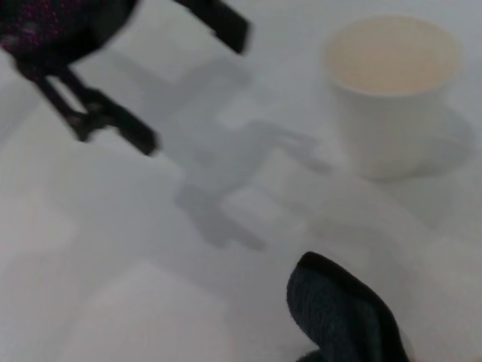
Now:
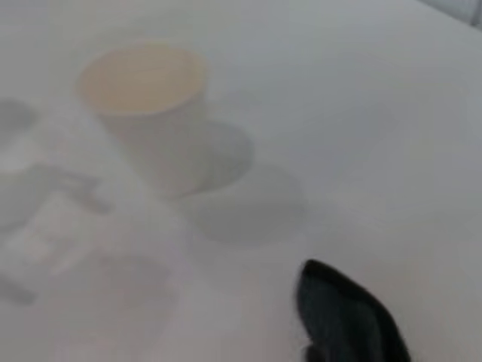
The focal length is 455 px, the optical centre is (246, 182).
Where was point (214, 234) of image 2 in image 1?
[430, 214]
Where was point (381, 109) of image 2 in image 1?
out of view
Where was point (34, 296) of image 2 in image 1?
[253, 247]
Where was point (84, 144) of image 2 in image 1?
[289, 106]
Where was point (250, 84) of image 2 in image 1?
[464, 55]
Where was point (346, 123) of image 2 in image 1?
out of view
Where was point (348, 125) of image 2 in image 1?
out of view
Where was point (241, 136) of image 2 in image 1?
[456, 111]
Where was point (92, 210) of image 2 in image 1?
[301, 173]
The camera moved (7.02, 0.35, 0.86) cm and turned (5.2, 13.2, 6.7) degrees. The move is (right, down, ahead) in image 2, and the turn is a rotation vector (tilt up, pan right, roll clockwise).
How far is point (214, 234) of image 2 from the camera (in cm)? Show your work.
Match in image 1: (430, 214)
Lens distortion: small
Without the rotation = (430, 214) rotated by (-5.2, -13.2, -6.7) degrees = (322, 238)
Disparity in x = 322 - 214 = 108 px
Pixels from centre = 322 - 246 = 76 px
Depth = (focal length · move right - pixels from centre · move ahead) / disparity = (455 · 7.02 - 76 · 0.86) / 108 = (3194.1 - 65.36) / 108 = 3128.74 / 108 = 29.0 cm
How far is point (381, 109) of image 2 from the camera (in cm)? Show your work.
Match in image 1: out of view, so can't triangulate
Depth ≈ 36.3 cm
